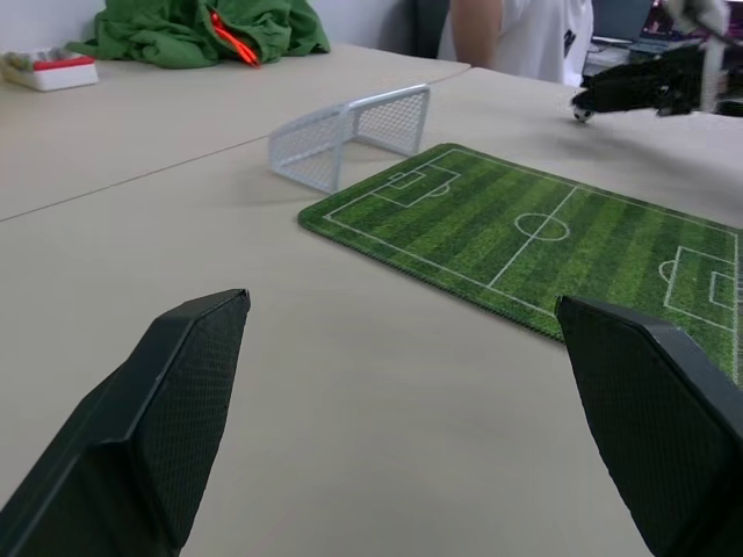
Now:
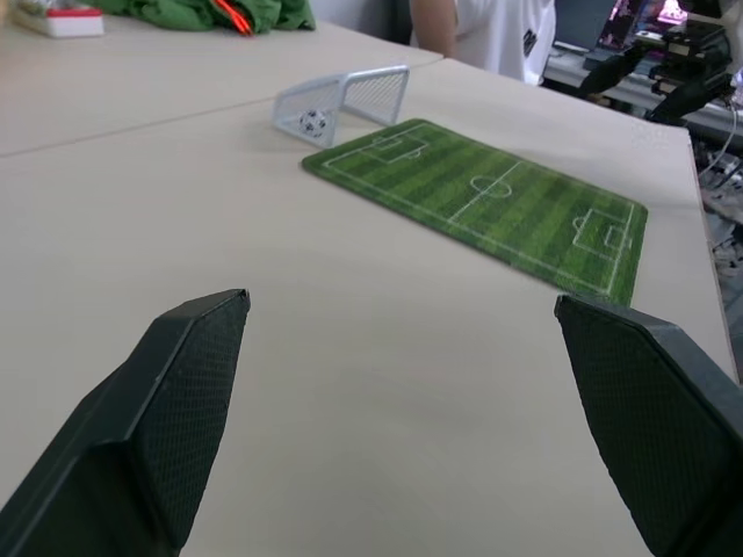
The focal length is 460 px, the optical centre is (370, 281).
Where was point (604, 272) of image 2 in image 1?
[719, 349]
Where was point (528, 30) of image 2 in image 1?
[568, 29]
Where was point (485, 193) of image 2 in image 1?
[535, 237]
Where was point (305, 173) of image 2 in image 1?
[302, 231]
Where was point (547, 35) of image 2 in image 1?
[586, 32]
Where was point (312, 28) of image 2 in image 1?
[326, 51]
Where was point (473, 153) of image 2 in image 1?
[515, 182]
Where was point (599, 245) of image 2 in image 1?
[703, 304]
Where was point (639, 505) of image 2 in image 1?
on the gripper
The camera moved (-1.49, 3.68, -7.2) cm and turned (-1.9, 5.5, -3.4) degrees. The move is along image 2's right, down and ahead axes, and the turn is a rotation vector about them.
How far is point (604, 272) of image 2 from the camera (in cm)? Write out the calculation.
Same point in image 1: (719, 349)
Lens distortion: too large to triangulate
Depth by eye ≈ 27.8 cm
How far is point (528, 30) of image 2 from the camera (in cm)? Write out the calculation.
Same point in image 1: (568, 29)
Lens distortion: small
Without the rotation = (568, 29) rotated by (1.9, -5.5, 3.4) degrees = (535, 29)
Disparity in x = 535 - 528 = 7 px, too small to triangulate
Depth by eye ≈ 115.0 cm
